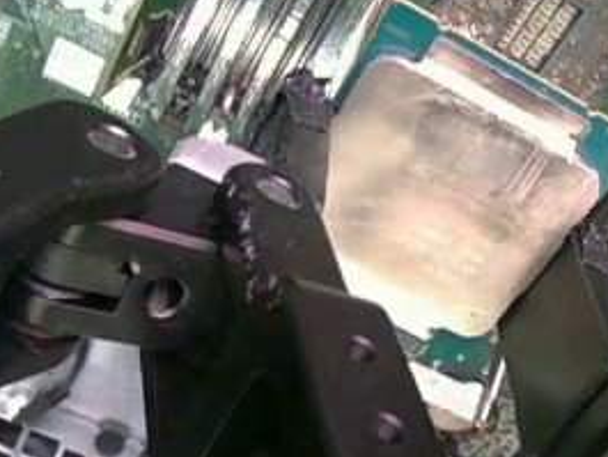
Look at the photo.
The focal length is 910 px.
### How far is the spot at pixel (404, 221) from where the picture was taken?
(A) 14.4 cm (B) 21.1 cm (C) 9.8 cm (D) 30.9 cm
A

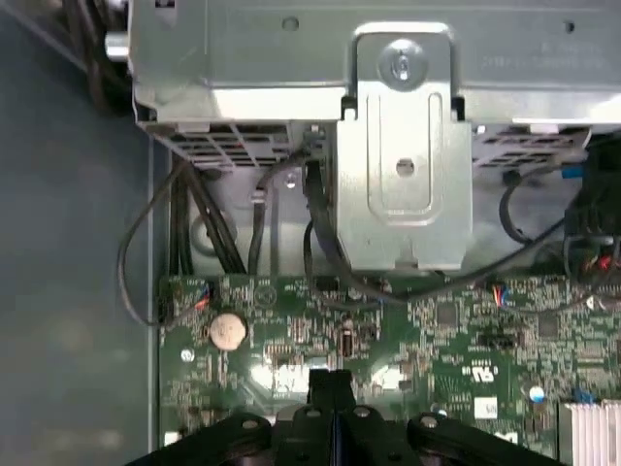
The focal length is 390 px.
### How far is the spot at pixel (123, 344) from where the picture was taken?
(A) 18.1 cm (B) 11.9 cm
A

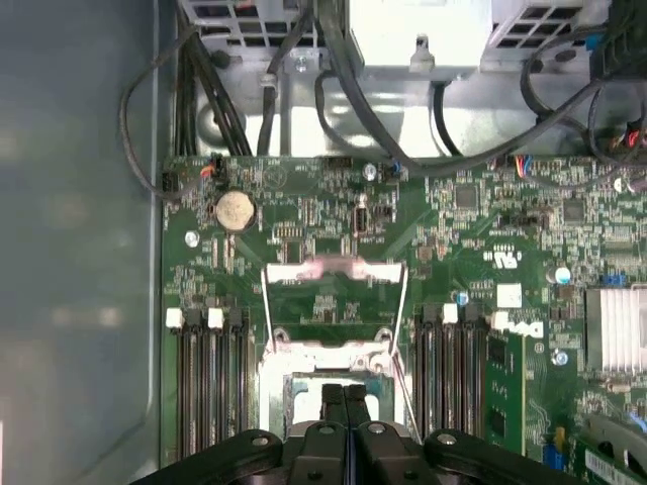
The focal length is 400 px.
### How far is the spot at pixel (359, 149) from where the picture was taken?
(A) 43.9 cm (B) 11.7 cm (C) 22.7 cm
C

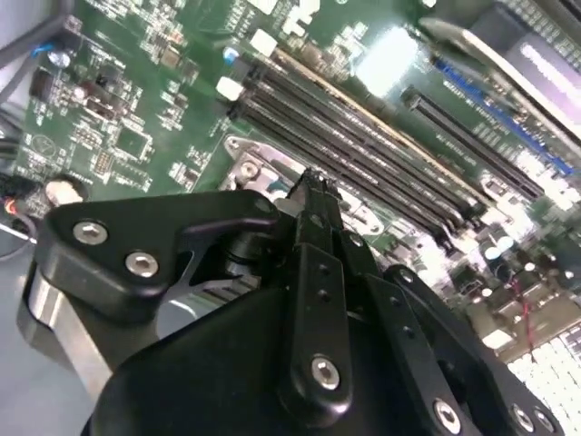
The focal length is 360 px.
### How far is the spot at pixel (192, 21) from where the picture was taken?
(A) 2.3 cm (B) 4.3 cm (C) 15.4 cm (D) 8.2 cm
C

